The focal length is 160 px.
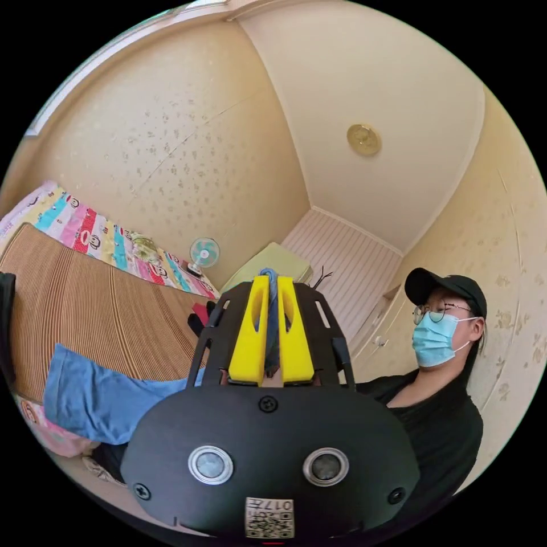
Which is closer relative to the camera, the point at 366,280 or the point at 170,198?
the point at 170,198

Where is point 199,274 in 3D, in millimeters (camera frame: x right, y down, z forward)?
(-965, -66, 1916)

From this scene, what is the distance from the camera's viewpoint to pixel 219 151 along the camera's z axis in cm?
147.6

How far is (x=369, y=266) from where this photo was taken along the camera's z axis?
2876 mm

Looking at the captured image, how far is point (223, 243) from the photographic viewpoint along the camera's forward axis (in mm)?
2348

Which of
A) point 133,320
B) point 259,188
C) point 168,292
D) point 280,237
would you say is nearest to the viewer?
point 133,320

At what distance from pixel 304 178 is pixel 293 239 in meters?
1.316

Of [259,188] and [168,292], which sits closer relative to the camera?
[168,292]

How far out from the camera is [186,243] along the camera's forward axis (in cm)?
187.3

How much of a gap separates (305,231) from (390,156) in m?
2.284

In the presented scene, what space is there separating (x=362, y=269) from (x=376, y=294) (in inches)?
22.10

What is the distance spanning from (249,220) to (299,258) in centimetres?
113.0

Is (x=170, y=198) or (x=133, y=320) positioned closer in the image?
(x=133, y=320)

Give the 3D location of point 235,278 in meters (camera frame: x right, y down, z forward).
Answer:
(-0.748, -0.011, 2.906)

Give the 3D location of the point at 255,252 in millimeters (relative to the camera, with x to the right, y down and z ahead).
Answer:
(-390, -515, 3065)

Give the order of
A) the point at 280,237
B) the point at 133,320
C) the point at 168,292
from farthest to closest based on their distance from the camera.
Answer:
the point at 280,237, the point at 168,292, the point at 133,320

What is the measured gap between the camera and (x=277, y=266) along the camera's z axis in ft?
9.435

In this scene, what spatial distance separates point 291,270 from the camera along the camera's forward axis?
2847 mm

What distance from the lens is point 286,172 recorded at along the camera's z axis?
2.413 meters

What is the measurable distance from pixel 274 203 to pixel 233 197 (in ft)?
2.873

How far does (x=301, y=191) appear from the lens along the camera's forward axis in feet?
9.784

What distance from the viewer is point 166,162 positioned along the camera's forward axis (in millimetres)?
1140

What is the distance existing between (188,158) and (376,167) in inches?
92.92
